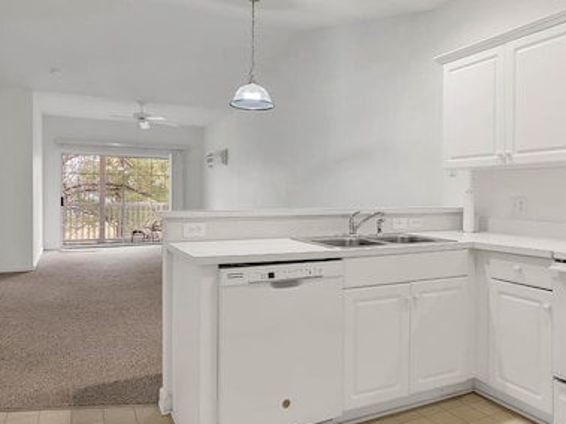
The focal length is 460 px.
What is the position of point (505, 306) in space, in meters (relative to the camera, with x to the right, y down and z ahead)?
(1.18, 0.50, 2.41)

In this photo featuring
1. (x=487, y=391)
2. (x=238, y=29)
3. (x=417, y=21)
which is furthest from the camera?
(x=238, y=29)

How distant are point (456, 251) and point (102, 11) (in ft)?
12.8

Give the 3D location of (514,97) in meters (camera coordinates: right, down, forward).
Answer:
(1.35, -0.67, 2.63)

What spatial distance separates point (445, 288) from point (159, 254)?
6961 mm

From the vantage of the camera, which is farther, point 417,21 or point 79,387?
point 417,21

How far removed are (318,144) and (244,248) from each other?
10.5 feet

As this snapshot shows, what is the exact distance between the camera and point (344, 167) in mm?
4727

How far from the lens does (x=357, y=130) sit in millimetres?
4519

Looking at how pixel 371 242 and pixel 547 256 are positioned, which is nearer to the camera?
pixel 547 256

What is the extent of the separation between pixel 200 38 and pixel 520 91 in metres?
3.66

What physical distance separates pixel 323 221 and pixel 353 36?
8.19 feet

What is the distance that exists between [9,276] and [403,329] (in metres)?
5.85

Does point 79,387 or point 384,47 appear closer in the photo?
point 79,387

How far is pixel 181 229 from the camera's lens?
241 cm

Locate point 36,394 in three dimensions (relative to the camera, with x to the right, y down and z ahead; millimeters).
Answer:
(-1416, 1053, 2750)

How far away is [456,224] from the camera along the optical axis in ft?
10.8

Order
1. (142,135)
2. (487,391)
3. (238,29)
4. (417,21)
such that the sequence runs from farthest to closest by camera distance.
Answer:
(142,135)
(238,29)
(417,21)
(487,391)

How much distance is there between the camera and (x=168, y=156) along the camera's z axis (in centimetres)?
1030

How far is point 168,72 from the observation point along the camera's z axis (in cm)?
633

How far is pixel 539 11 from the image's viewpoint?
286 cm

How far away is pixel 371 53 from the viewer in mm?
4298

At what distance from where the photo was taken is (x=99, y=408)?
259 centimetres
